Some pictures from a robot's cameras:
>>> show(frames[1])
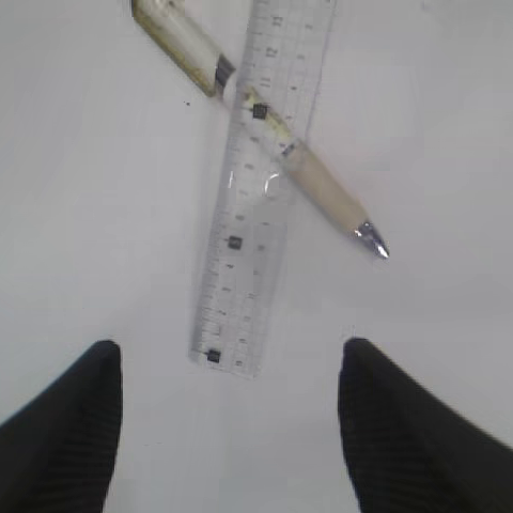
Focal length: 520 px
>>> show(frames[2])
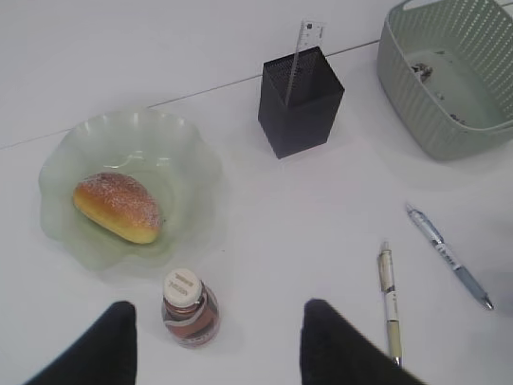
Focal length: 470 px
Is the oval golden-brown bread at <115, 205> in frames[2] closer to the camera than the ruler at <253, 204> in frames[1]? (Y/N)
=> N
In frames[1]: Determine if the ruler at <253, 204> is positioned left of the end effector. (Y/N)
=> N
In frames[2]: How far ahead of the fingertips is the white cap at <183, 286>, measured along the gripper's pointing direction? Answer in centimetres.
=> 23.5 centimetres
